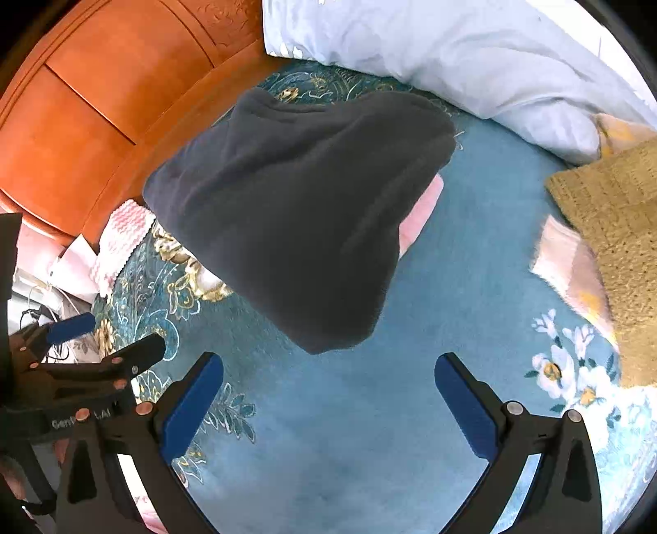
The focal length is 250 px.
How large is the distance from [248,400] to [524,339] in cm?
29.1

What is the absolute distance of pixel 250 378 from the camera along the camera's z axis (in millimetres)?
254

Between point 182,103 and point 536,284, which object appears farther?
point 182,103

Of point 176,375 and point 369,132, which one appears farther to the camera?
point 176,375

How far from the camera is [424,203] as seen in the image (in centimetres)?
20.1

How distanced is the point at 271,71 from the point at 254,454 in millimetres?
769

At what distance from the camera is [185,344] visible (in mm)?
295

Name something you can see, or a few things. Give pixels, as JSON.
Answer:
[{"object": "mustard knit garment", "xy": [607, 222]}, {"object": "folded pink garment", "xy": [419, 213]}, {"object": "folded dark grey fleece garment", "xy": [304, 213]}, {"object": "orange wooden headboard", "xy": [102, 82]}, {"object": "pale blue pillow", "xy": [451, 53]}]

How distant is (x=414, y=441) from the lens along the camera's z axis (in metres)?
0.18

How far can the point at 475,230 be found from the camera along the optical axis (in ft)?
0.74

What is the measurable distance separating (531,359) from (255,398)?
0.29 m

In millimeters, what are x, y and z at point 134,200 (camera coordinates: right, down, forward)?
(-455, -189, 444)

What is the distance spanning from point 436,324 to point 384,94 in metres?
0.21

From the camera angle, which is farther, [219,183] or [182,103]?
[182,103]

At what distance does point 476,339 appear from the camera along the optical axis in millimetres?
196

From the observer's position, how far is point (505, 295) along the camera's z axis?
0.648 ft

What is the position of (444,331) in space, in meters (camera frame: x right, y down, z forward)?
(0.107, 0.046, 0.209)

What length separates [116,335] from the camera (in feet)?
1.13
